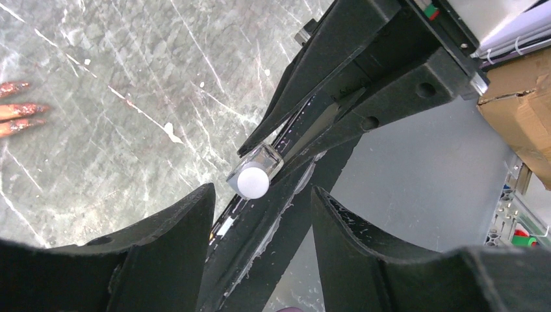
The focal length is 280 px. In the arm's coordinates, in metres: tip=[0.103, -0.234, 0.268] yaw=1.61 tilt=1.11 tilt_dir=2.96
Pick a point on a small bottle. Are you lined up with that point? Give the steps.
Small bottle: pixel (249, 181)
Spot straight below the gripper: (263, 190)
Gap right in the image ≈ -0.011 m
Gap up in the image ≈ 0.003 m
Image right, in the arm's axes = (cos(yaw), sin(yaw)) = (cos(1.61), sin(1.61)) = (-0.039, 0.999)
Image up, in the arm's axes = (-sin(yaw), cos(yaw)) = (-0.999, -0.039)
Move = gap right × image right + gap up × image up = -0.011 × (-0.039, 0.999) + 0.003 × (-0.999, -0.039) = (-0.003, -0.011) m
New position = tip + move = (0.103, -0.234) + (-0.003, -0.011) = (0.100, -0.245) m
Length of the move = √((-0.003)² + (-0.011)²) = 0.011 m
Lined up (within 0.02 m)? 0.011 < 0.02, so yes
